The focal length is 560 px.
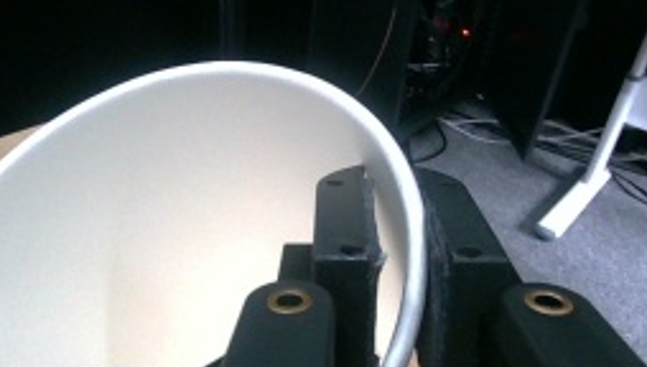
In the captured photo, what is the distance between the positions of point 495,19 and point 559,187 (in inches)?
25.49

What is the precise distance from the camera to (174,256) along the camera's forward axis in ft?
0.557

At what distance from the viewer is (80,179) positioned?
0.148m

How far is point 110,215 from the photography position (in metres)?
0.159

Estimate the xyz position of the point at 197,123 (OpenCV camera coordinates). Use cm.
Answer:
(-3.4, -1.6, 14.9)

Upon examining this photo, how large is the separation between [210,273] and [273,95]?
6.8 cm

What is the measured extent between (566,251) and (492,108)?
2.127 ft

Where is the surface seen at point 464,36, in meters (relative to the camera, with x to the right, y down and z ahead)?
(0.516, -0.533, 2.015)

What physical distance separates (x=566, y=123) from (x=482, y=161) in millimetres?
404

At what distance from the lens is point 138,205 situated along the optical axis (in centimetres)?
16.2

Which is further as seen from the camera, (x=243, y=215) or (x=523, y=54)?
(x=523, y=54)

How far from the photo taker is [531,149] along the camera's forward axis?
5.429 ft

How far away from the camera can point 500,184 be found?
176.3 centimetres

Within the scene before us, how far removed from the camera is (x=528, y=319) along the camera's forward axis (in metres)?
0.063

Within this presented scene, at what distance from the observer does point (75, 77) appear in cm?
139.9

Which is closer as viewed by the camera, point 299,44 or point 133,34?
point 133,34

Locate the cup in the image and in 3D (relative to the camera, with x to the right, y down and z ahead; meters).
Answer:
[110,230], at (-0.061, 0.014, 0.160)

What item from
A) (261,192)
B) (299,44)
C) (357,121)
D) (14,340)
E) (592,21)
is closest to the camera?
(357,121)
